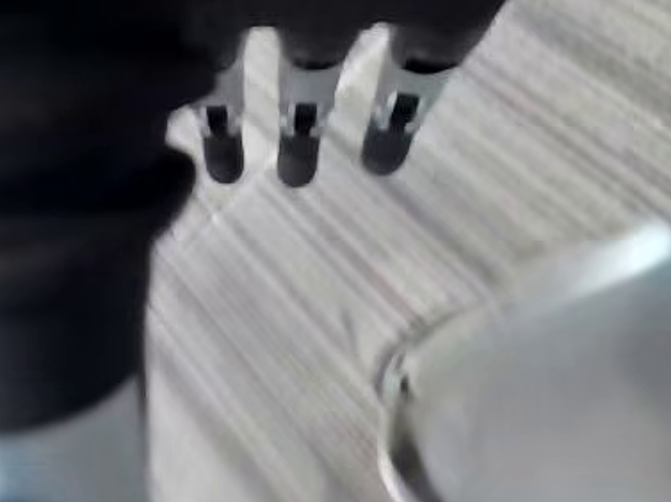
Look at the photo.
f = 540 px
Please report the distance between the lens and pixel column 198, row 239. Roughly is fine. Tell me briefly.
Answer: That's 22 inches.
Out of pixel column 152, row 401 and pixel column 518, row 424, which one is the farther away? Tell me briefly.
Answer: Pixel column 152, row 401 sits farther back.
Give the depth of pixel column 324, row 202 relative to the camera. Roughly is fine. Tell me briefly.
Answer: I'd say 21 inches.
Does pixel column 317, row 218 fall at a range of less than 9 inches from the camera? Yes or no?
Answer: No
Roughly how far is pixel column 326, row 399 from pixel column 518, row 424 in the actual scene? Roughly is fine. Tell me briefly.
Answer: About 6 inches apart.
